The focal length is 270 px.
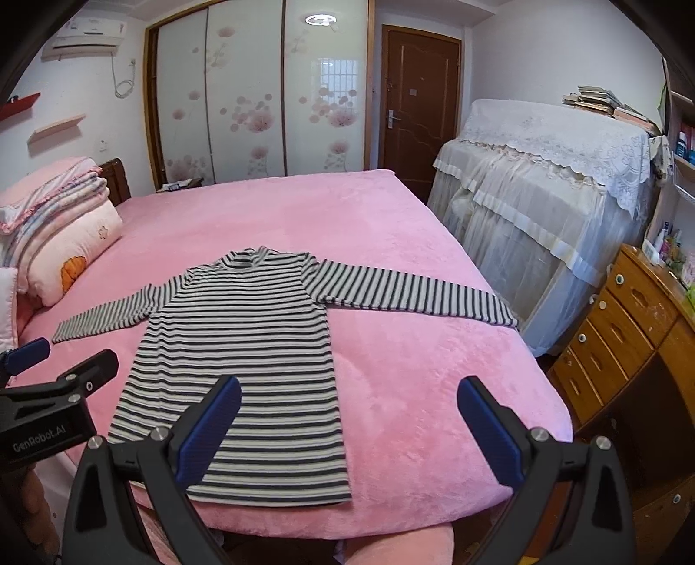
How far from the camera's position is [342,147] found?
79.66 inches

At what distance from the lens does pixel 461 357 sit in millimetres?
444

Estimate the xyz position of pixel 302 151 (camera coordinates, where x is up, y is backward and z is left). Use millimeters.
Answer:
(1278, -2020, 405)

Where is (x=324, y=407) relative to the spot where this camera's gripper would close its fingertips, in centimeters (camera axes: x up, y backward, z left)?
(-12.3, -24.7, 3.8)

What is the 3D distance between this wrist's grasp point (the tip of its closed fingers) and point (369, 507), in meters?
0.27

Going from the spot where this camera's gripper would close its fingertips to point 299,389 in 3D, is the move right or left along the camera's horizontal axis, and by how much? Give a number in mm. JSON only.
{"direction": "left", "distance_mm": 80}

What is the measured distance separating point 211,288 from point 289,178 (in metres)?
1.18

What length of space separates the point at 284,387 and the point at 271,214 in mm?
790

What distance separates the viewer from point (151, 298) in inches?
22.24

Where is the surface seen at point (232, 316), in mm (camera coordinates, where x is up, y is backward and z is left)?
(-34, -526, 247)

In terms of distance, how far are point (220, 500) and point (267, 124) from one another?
7.925ft

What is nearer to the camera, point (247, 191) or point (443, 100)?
point (247, 191)

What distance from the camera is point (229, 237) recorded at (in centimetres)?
83.8

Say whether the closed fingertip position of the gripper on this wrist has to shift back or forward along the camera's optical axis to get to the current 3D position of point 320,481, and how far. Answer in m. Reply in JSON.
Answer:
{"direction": "forward", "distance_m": 0.160}

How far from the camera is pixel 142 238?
36.10 inches

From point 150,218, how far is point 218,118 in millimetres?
1269

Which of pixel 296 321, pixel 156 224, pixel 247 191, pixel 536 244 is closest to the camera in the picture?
pixel 296 321

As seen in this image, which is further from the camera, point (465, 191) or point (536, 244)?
point (465, 191)

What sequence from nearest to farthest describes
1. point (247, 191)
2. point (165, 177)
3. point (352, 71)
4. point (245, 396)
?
point (245, 396), point (247, 191), point (352, 71), point (165, 177)

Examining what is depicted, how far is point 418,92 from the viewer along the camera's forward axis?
6.978 feet

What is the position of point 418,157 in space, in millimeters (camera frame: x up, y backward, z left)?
(1604, -2623, -770)

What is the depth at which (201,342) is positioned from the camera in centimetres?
46.6

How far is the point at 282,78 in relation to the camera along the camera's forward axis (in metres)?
1.56

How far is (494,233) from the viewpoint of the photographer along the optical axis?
1166mm

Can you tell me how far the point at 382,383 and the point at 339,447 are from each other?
5.17 inches

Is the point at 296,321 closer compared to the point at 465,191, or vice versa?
the point at 296,321

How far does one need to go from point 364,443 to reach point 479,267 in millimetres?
1250
